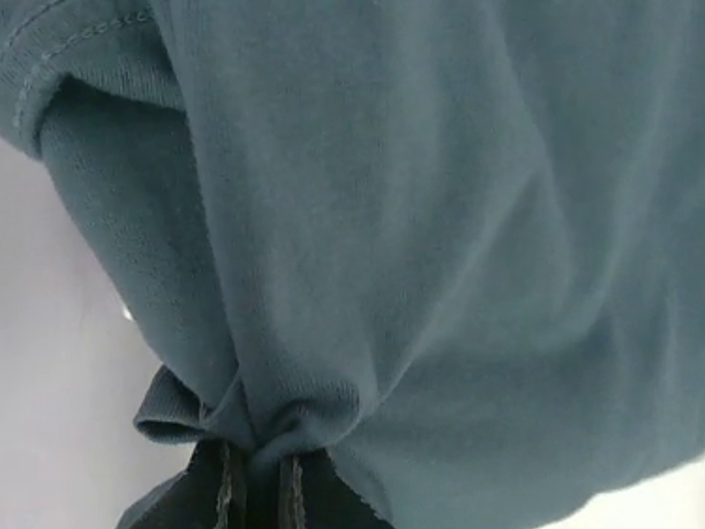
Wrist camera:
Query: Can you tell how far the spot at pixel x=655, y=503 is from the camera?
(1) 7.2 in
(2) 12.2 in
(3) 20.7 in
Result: (2)
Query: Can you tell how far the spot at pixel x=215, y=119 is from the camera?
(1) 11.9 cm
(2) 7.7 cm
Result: (1)
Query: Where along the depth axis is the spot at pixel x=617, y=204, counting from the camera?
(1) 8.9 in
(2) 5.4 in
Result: (1)
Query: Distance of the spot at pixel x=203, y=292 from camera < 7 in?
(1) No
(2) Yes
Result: (2)
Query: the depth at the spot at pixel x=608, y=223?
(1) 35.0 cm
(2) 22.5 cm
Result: (2)
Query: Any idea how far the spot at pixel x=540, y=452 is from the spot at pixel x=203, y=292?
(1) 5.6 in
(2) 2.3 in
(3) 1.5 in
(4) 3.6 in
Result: (1)
